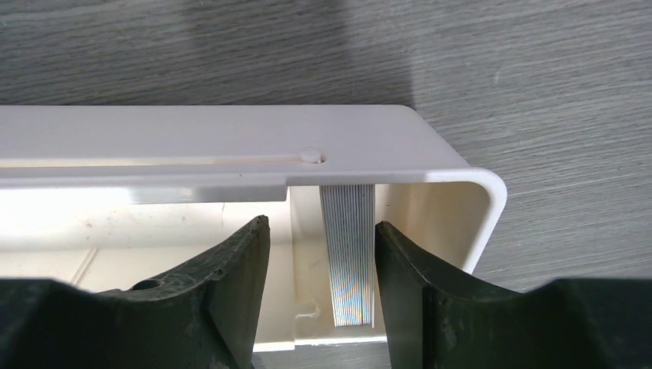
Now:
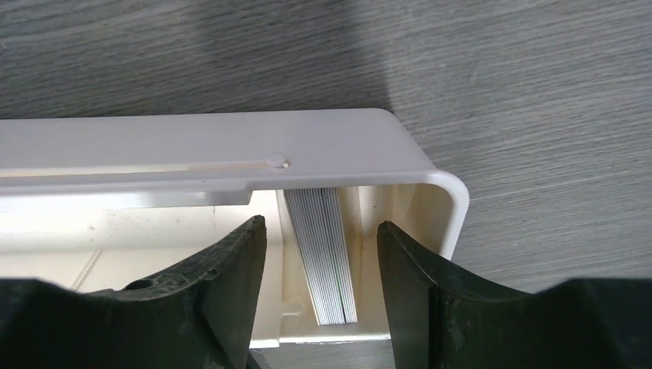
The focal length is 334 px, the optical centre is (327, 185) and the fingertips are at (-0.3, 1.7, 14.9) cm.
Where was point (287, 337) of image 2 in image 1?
[303, 339]
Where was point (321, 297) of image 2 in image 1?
[341, 297]
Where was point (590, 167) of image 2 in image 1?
[597, 169]
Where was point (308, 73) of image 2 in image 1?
[333, 66]
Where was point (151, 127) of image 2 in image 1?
[168, 118]
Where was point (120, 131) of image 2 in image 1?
[134, 121]
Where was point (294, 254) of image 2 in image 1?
[306, 254]
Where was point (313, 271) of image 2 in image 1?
[337, 271]
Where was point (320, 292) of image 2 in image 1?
[341, 292]
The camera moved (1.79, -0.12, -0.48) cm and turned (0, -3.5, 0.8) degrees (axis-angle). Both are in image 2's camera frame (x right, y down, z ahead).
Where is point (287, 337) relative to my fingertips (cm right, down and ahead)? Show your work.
Match in image 1: (303, 339)
Lens distortion: small
Without the rotation = (303, 339) rotated by (0, 3.5, -0.8) degrees = (326, 339)
Parallax in x = 326 − 287 = 39 px
Pixels from centre = 326 − 327 = -1 px
Depth = (focal length × move right − pixels from centre × move ahead) / parallax = (334 × 1.79 − (-1) × (-0.48)) / 39 = (597.86 − 0.48) / 39 = 597.38 / 39 = 15.3 cm
Right of the camera = (x − centre x) × depth / focal length = (287 − 327) × 15.3 / 334 = -1.8 cm
Down from the camera = (y − centre y) × depth / focal length = (337 − 185) × 15.3 / 334 = 7.0 cm
From the fingertips = (right, down, depth) − fingertips = (-1.8, 7.0, 15.3) − (-0.3, 1.7, 14.9) = (-1.5, 5.3, 0.4) cm
Would the fingertips close on that exact spot? no
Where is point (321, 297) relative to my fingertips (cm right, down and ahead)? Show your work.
Match in image 1: (341, 297)
Lens distortion: small
Without the rotation = (341, 297) rotated by (0, 3.5, -0.8) degrees = (363, 297)
Parallax in x = 363 − 321 = 42 px
Pixels from centre = 363 − 327 = 36 px
Depth = (focal length × move right − pixels from centre × move ahead) / parallax = (334 × 1.79 − 36 × (-0.48)) / 42 = (597.86 − (-17.28)) / 42 = 615.14 / 42 = 14.6 cm
Right of the camera = (x − centre x) × depth / focal length = (321 − 327) × 14.6 / 334 = -0.3 cm
Down from the camera = (y − centre y) × depth / focal length = (297 − 185) × 14.6 / 334 = 4.9 cm
From the fingertips = (right, down, depth) − fingertips = (-0.3, 4.9, 14.6) − (-0.3, 1.7, 14.9) = (0.0, 3.2, -0.3) cm
Would the fingertips close on that exact spot? maybe
